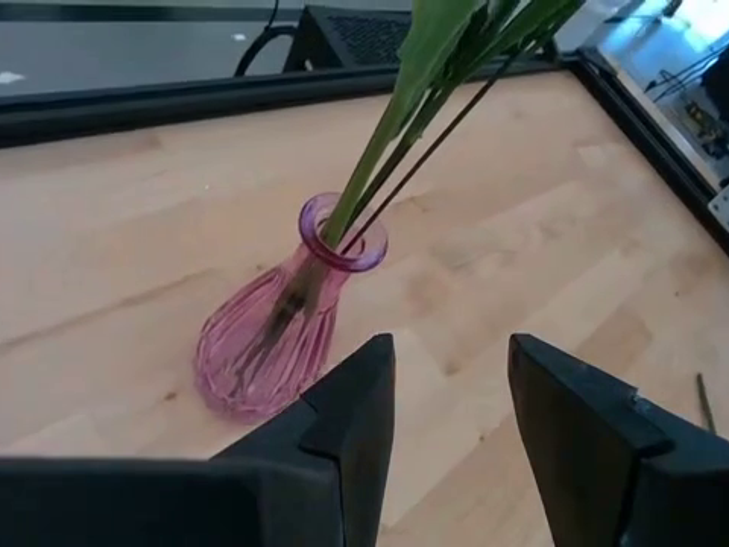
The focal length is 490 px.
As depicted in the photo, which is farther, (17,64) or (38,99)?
(17,64)

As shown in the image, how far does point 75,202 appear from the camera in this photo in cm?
30.3

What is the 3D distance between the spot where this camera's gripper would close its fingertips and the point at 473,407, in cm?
25.4

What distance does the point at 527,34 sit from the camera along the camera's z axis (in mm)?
130

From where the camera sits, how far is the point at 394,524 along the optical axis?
28.2cm

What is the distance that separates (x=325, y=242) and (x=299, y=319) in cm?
5.2

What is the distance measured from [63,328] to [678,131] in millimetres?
862

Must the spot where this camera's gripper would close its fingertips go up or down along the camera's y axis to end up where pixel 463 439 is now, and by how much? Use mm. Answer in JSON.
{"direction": "down", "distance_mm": 93}

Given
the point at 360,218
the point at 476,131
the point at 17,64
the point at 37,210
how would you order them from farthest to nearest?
the point at 17,64 → the point at 476,131 → the point at 37,210 → the point at 360,218

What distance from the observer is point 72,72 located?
141.2cm

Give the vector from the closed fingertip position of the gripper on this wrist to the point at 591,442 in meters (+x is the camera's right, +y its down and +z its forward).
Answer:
(0.012, 0.003, -0.043)

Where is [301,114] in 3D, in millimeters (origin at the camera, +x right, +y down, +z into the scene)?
(-51, -132, 418)

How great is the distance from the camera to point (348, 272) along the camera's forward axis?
180 millimetres

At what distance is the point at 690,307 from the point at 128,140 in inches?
22.74

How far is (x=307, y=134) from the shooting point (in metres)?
0.410

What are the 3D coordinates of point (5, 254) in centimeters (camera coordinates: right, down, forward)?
(-18.8, -1.0, 27.3)

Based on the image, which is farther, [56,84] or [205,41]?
[205,41]

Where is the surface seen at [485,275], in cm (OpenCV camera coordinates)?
(10.4, 0.2, 41.6)

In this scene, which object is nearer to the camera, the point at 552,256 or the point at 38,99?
the point at 38,99

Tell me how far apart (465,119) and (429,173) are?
11.2 centimetres

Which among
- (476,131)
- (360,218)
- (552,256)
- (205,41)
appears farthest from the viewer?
(205,41)

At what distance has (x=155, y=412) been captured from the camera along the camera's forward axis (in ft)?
0.866

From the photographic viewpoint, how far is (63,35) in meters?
1.459

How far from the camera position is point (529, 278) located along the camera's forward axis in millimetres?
438

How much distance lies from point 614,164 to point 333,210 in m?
0.576

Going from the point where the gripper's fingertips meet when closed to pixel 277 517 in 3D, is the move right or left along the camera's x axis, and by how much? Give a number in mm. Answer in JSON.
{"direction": "left", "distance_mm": 27}

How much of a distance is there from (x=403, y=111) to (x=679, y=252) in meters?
0.582
